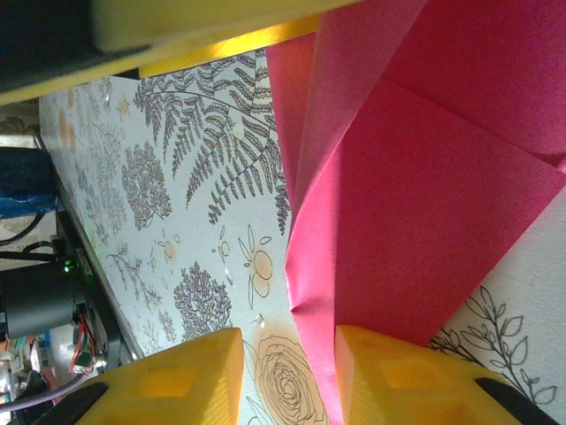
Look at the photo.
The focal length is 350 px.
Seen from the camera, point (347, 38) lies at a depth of 75 millimetres.
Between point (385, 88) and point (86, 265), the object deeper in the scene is point (86, 265).
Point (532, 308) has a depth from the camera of 63 millimetres.
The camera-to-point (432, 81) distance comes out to 68 millimetres.
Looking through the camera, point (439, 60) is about 66 millimetres away.
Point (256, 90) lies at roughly 115 millimetres from the camera.
